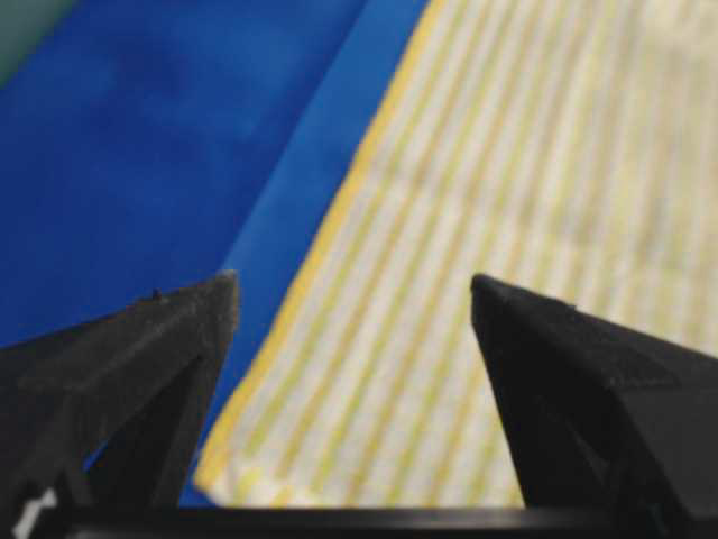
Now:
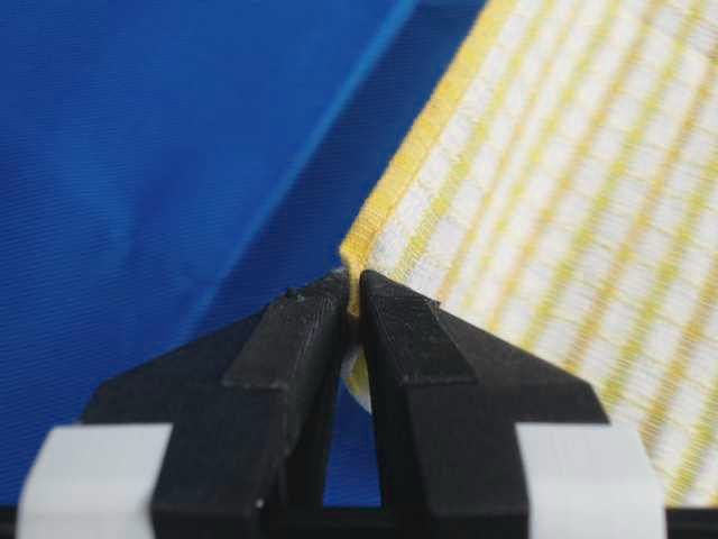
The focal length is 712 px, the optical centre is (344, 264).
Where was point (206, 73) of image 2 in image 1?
[117, 269]
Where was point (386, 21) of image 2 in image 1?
[252, 217]
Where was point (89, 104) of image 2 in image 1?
[25, 303]
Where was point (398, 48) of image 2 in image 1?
[263, 236]
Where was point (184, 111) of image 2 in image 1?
[100, 300]
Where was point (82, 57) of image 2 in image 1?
[19, 267]
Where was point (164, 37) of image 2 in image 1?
[83, 245]
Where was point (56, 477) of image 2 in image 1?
out of view
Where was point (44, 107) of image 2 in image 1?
out of view
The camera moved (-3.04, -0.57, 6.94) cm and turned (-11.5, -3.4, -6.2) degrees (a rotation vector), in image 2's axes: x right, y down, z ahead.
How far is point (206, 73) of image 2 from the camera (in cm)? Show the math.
Match in image 1: (117, 269)
Lens distortion: small
Without the rotation = (117, 269) rotated by (11.5, 3.4, 6.2) degrees = (167, 103)
Disparity in x = 167 - 206 = -39 px
Pixels from centre = 167 - 344 = -177 px
Depth = (focal length · move right - pixels from centre · move ahead) / disparity = (712 · (-3.04) - (-177) · 6.94) / (-39) = (-2164.48 - (-1228.38)) / (-39) = -936.1 / (-39) = 24.0 cm
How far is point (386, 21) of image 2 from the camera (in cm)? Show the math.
Match in image 1: (252, 217)
Lens distortion: small
Without the rotation = (252, 217) rotated by (11.5, 3.4, 6.2) degrees = (306, 63)
Disparity in x = 306 - 386 = -80 px
Pixels from centre = 306 - 344 = -38 px
Depth = (focal length · move right - pixels from centre · move ahead) / disparity = (712 · (-3.04) - (-38) · 6.94) / (-80) = (-2164.48 - (-263.72)) / (-80) = -1900.76 / (-80) = 23.8 cm
